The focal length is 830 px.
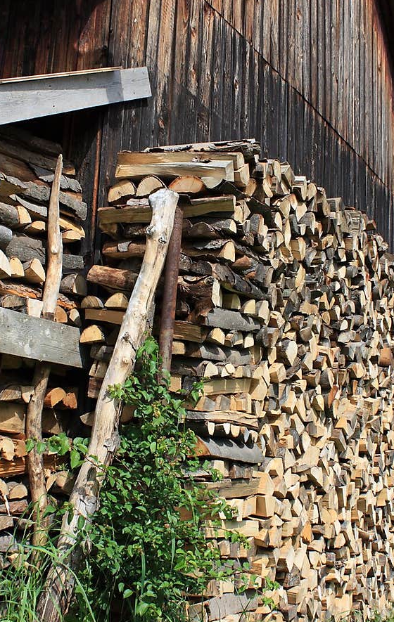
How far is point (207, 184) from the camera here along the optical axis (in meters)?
4.68

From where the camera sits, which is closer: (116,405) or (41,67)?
(116,405)

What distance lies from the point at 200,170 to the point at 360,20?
6.23 meters

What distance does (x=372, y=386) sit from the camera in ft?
24.4

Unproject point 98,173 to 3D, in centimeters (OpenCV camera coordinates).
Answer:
(-62, -86, 514)

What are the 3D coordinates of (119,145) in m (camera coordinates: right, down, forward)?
(-0.49, -1.05, 5.22)

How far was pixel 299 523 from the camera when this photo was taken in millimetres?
5521

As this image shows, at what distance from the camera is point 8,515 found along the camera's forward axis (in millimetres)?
4411

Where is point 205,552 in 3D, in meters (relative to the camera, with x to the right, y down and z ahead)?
(0.04, 1.19, 4.16)

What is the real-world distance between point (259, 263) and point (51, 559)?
205 cm

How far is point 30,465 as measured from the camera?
4530 millimetres

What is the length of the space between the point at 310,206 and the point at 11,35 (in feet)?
7.76

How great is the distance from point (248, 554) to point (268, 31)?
15.2ft

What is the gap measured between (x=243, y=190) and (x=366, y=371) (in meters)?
2.93

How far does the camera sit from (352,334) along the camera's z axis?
22.4 feet

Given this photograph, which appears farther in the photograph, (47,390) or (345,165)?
(345,165)

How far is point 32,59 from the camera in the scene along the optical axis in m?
5.38

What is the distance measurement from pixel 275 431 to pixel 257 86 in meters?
3.13

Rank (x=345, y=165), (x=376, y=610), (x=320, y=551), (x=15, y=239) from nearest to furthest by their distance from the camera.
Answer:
(x=15, y=239) → (x=320, y=551) → (x=376, y=610) → (x=345, y=165)

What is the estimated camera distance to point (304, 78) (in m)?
8.09

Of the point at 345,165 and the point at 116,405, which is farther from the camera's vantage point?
the point at 345,165

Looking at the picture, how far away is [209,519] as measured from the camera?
442 centimetres

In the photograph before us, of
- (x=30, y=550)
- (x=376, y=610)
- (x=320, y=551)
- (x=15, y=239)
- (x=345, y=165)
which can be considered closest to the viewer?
(x=30, y=550)
